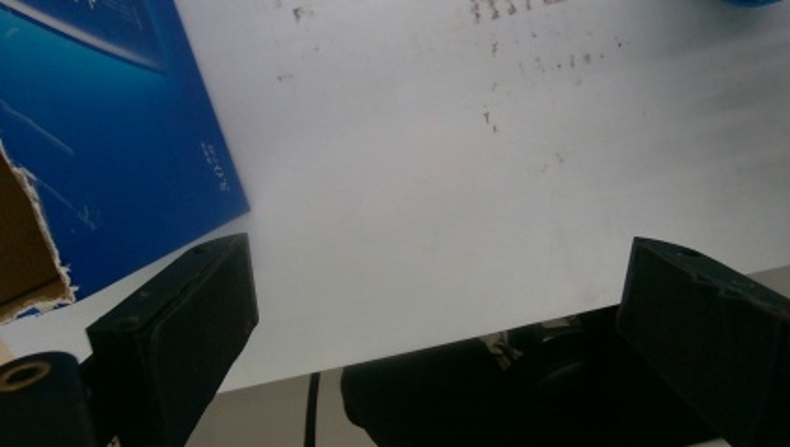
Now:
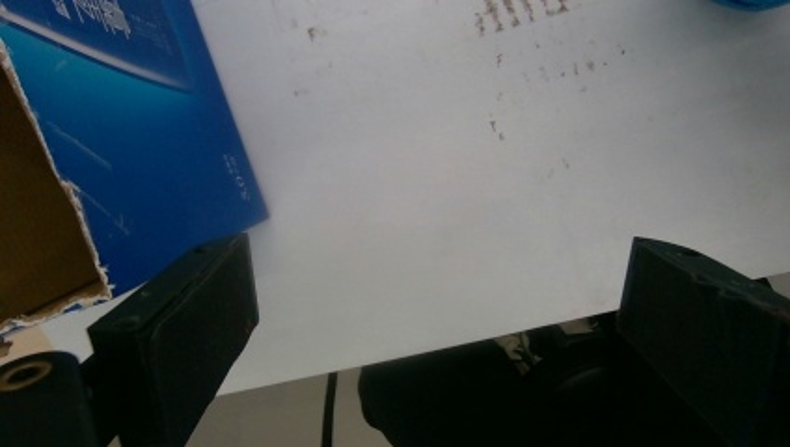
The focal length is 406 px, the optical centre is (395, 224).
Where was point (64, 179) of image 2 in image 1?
[16, 165]
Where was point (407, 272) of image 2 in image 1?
[395, 269]
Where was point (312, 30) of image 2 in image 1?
[297, 11]
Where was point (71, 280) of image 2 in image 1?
[24, 280]
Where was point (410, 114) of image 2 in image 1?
[402, 103]
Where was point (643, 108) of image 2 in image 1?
[638, 103]
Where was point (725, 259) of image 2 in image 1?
[713, 256]
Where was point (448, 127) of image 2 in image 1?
[440, 118]
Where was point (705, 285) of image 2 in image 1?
on the gripper
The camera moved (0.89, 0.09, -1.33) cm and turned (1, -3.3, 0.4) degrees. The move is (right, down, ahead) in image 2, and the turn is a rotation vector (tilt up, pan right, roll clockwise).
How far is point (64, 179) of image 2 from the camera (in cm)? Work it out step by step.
In image 1: (16, 165)
Lens distortion: small
Corrected for the turn = (16, 165) rotated by (-1, 3.3, -0.4) degrees = (58, 177)
Parallax in x = 58 − 64 = -6 px, too small to triangulate
Depth ≈ 14.8 cm
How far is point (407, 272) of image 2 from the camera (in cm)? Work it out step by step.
In image 1: (395, 269)
Lens distortion: small
Corrected for the turn = (395, 269) rotated by (-1, 3.3, -0.4) degrees = (419, 276)
Parallax in x = 419 − 407 = 12 px
Pixels from centre = 419 − 395 = 24 px
Depth = (focal length × move right − pixels from centre × move ahead) / parallax = (406 × 0.89 − 24 × (-1.33)) / 12 = (361.34 − (-31.92)) / 12 = 393.26 / 12 = 32.8 cm
